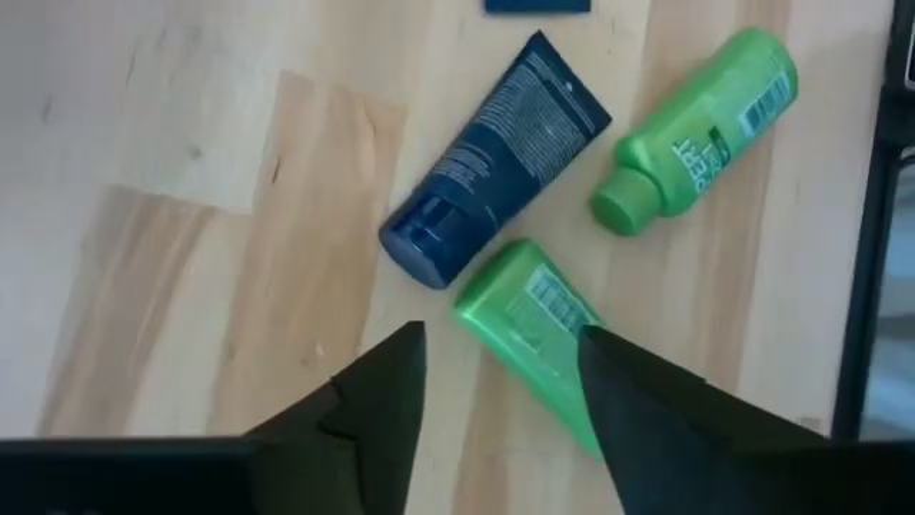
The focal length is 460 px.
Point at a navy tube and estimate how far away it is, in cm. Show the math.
Pixel: (492, 158)
Edge pixels: (458, 136), (526, 205)
Size in the image = √((526 − 458)² + (205 − 136)²) = 97 px
True size ≈ 3.2 cm
Depth = focal length × true size ÷ size in the image = 460 × 3.2 ÷ 97 = 15.2 cm
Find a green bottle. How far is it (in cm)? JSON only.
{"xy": [702, 129], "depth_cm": 16.8}
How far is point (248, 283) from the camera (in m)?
0.146
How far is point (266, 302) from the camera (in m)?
0.148
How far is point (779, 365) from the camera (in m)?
0.216
